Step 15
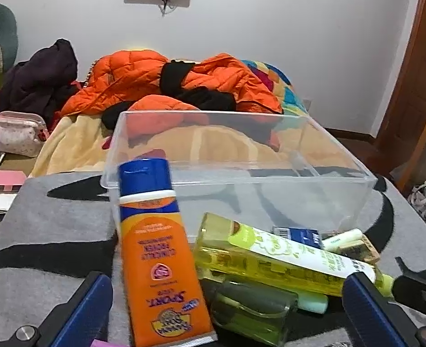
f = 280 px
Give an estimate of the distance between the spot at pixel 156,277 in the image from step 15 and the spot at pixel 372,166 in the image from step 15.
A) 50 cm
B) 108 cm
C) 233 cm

C

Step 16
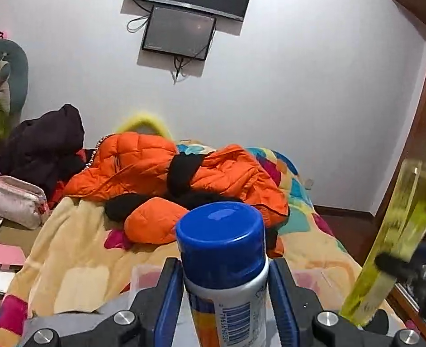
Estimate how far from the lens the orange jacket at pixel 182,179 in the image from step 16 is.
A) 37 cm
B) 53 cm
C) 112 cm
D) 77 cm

D

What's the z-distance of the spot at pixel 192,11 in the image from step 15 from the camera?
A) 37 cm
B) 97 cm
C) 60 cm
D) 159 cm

D

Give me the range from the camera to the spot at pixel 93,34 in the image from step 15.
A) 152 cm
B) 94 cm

A

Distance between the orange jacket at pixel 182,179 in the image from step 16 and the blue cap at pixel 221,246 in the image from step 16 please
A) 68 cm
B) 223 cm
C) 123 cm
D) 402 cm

A

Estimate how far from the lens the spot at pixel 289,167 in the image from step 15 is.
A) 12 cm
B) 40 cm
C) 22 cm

B

